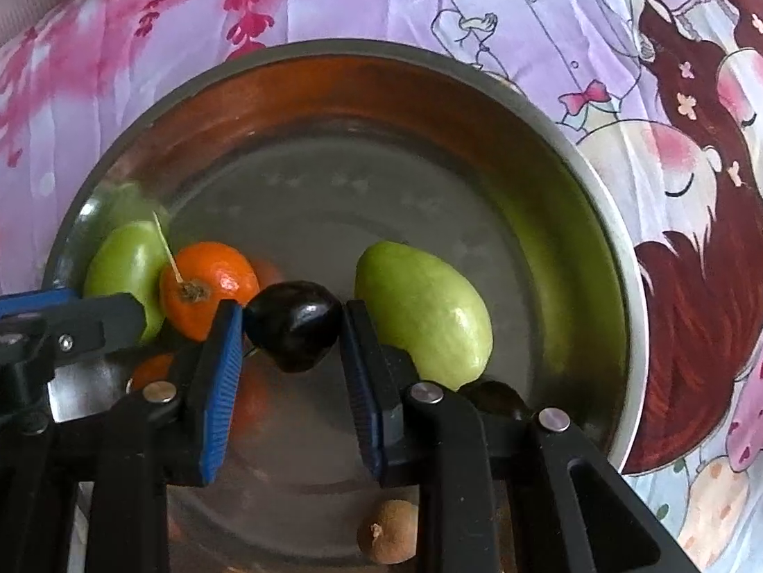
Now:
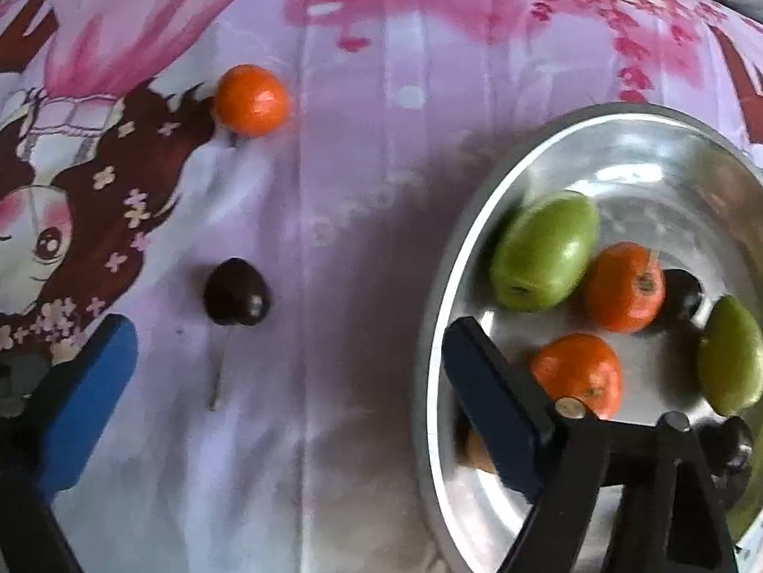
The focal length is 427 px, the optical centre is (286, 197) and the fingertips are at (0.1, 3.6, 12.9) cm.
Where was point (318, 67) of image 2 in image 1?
[0, 190]
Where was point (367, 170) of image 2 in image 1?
[27, 264]
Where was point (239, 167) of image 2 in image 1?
out of view
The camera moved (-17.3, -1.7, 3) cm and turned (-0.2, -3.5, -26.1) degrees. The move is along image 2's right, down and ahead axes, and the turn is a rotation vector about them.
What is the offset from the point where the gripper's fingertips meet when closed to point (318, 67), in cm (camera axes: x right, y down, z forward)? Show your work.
Same point in image 1: (0, 190)
Lens distortion: too large to triangulate
Depth by eye ≈ 22.0 cm
Right of the camera ≈ 1.7 cm
Down from the camera ≈ -6.9 cm
From the fingertips = (right, down, depth) - fingertips = (1.7, -6.9, 22.0) - (0.1, 3.6, 12.9) = (1.6, -10.5, 9.1) cm
Between the fingers? no
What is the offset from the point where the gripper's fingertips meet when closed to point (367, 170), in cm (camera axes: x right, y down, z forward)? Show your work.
Same point in image 1: (27, 264)
Lens distortion: too large to triangulate
Depth by eye ≈ 19.1 cm
Right of the camera = (x - centre x) × depth / focal length = (367 - 286) × 19.1 / 427 = 3.6 cm
Down from the camera = (y - centre y) × depth / focal length = (170 - 197) × 19.1 / 427 = -1.2 cm
From the fingertips = (right, down, depth) - fingertips = (3.6, -1.2, 19.1) - (0.1, 3.6, 12.9) = (3.5, -4.8, 6.2) cm
Between the fingers? no
